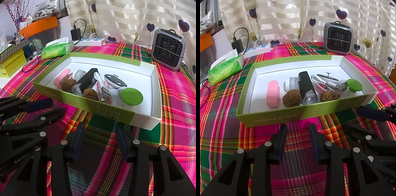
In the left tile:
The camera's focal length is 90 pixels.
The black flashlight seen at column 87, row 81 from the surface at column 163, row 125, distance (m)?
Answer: Approximately 0.154 metres
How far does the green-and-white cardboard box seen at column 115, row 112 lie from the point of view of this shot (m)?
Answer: Approximately 0.118 metres
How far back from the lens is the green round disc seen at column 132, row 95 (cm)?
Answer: Approximately 12.7 centimetres
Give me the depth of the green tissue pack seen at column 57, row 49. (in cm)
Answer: Approximately 31.3 centimetres
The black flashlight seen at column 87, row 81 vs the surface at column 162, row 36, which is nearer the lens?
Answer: The black flashlight seen at column 87, row 81
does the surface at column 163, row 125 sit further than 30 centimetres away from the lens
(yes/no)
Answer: No
